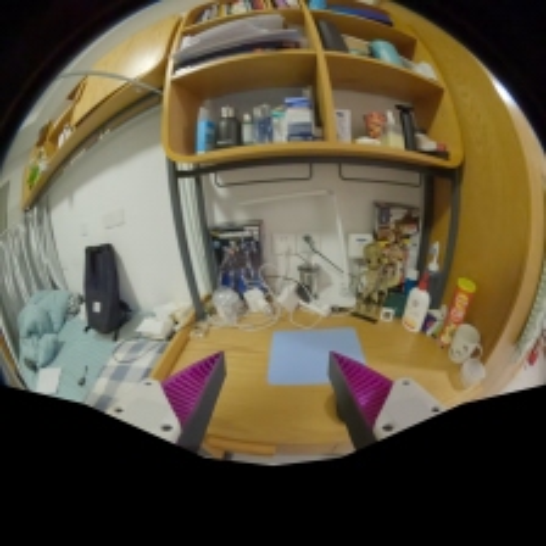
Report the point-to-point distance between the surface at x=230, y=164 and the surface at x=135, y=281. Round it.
87 cm

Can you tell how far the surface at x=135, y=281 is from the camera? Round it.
102 cm

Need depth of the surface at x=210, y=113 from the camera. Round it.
60 cm

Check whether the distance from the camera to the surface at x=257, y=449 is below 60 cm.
Yes

